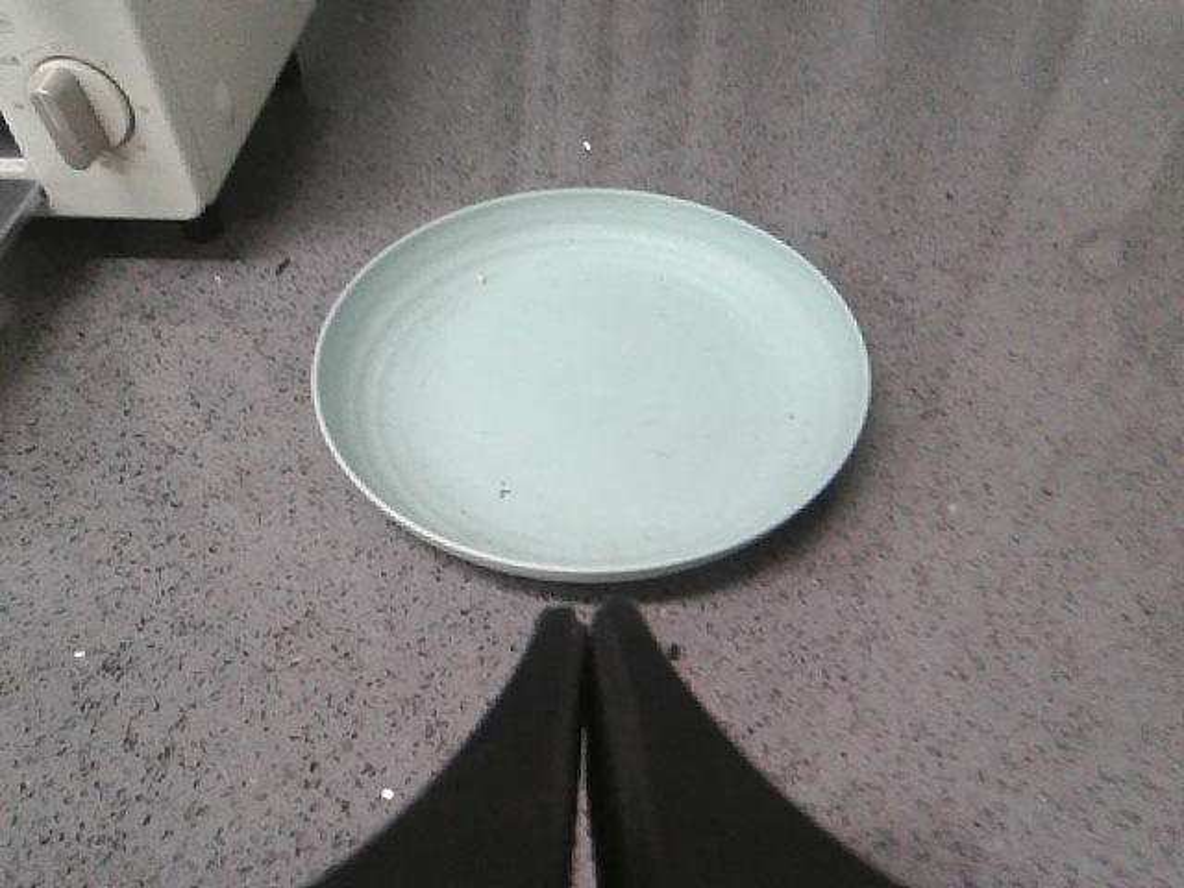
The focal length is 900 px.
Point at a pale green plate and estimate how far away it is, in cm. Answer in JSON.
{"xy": [581, 383], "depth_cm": 35.2}
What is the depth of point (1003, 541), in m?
0.31
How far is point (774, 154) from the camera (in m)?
0.48
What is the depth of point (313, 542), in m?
0.30
